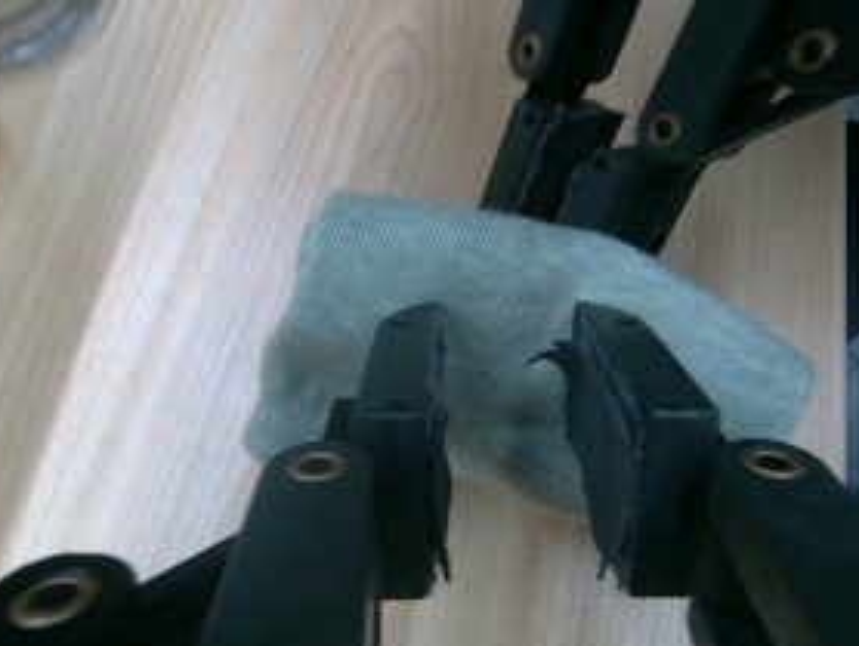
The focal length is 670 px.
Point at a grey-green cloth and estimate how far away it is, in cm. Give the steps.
Pixel: (393, 255)
Opposite edges: (513, 491), (562, 230)
Size in pixels = sqrt((562 - 513)^2 + (491 - 230)^2) = 266 px
True size ≈ 3.9 cm
Distance = focal length * true size / size in pixels = 670 * 3.9 / 266 = 9.8 cm
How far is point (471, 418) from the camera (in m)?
0.097
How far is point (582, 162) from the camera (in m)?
0.126
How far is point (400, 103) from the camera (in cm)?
17.9
